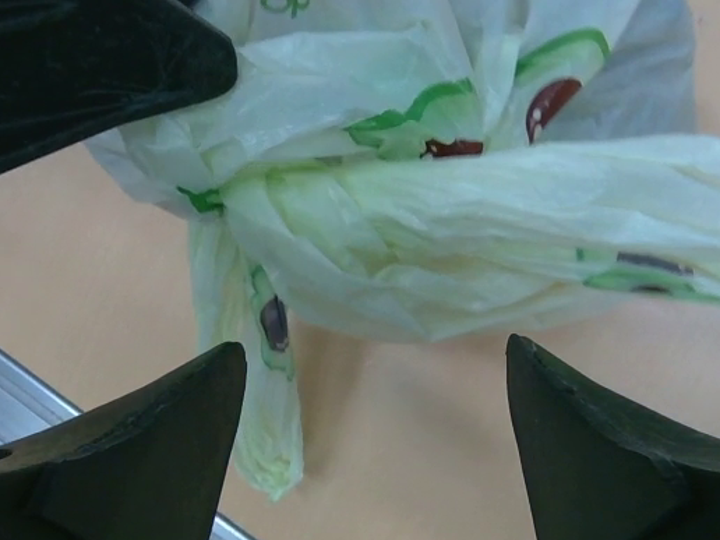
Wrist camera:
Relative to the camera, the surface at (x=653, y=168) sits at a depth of 12.1cm.
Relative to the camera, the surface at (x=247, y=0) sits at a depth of 14.9cm.
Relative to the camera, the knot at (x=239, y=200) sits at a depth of 14.9cm.
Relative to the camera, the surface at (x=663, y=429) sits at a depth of 8.2cm.
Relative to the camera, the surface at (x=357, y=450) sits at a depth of 28.4cm.
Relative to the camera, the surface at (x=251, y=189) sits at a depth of 14.8cm.
